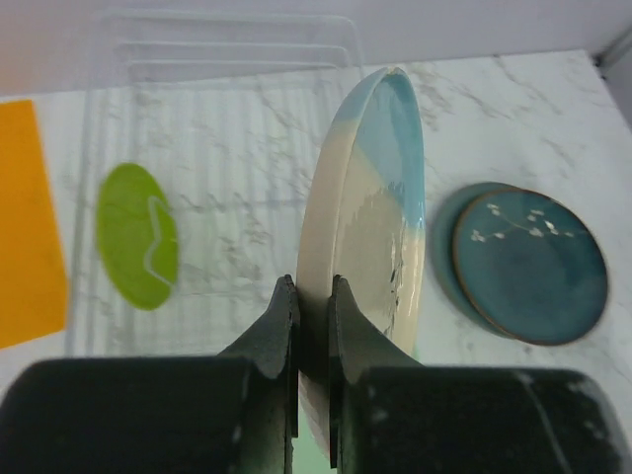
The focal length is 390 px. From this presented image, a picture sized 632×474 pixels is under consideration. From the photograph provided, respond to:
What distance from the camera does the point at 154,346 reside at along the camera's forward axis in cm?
43.2

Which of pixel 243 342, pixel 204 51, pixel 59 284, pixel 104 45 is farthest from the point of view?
pixel 204 51

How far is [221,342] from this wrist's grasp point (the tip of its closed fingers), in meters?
0.333

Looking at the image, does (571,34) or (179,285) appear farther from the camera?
(571,34)

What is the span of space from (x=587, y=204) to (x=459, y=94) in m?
0.264

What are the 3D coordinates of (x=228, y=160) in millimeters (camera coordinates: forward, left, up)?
(526, 127, 106)

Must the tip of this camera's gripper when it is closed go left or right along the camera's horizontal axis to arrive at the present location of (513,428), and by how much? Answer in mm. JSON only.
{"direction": "right", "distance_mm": 17}

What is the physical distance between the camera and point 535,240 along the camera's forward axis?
53.5 cm

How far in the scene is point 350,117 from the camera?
142 millimetres

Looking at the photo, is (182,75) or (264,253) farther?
(182,75)

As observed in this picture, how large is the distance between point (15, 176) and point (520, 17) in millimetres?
757

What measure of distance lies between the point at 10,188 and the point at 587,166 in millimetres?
825

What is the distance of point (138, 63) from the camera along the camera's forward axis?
50.7 cm

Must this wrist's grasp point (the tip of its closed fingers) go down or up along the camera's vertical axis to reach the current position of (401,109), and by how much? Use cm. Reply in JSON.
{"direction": "up", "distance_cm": 8.9}

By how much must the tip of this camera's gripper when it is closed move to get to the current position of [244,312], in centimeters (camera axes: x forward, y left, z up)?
(31.1, 9.0, -6.9)

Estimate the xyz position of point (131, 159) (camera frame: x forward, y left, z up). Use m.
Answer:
(0.504, 0.249, 0.104)

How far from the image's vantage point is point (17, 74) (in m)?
0.483

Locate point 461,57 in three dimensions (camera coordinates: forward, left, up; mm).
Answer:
(658, -239, 309)

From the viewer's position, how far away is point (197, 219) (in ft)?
1.610

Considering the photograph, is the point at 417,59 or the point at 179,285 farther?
the point at 417,59

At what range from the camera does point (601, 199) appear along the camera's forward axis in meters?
0.602

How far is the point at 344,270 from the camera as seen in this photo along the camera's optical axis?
0.172m

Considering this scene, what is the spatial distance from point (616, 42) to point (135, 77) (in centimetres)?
83.7

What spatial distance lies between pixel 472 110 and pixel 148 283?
21.37 inches

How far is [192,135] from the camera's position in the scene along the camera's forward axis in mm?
529

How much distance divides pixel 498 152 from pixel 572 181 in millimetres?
127

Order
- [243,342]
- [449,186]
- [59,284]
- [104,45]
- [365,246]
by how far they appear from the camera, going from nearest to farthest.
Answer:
1. [243,342]
2. [365,246]
3. [59,284]
4. [104,45]
5. [449,186]
